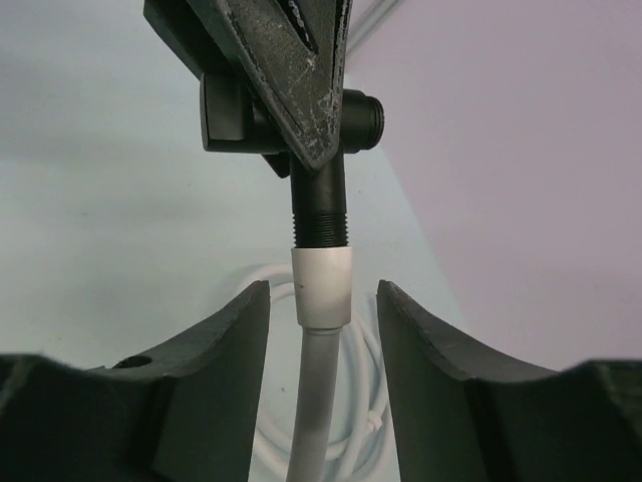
What is the distance between the camera and the spot at x=432, y=85?
[a] 244 cm
[b] 42 cm
[c] 76 cm
[d] 136 cm
c
depth from camera for the spot at x=392, y=455
[a] 26 cm
[b] 47 cm
b
Which lies at the greater depth: the spot at x=443, y=86 or the spot at x=133, y=221?
[a] the spot at x=133, y=221
[b] the spot at x=443, y=86
b
Distance of the spot at x=621, y=242 relative to the spot at x=155, y=239?
[a] 64 cm
[b] 132 cm
a
What is the depth value of the spot at x=260, y=142?
[a] 13 cm
[b] 28 cm
[c] 59 cm
a
Estimate the distance between the camera and the spot at x=621, y=242.
[a] 100 cm
[b] 57 cm
b
What's the camera's distance to the spot at x=155, y=239?
[a] 19 cm
[b] 9 cm
[c] 4 cm
[d] 40 cm
d
Find the real distance, not the image one, between the spot at x=260, y=142 and the spot at x=133, y=221.
[a] 31 cm
[b] 8 cm
[c] 4 cm
[d] 16 cm
a
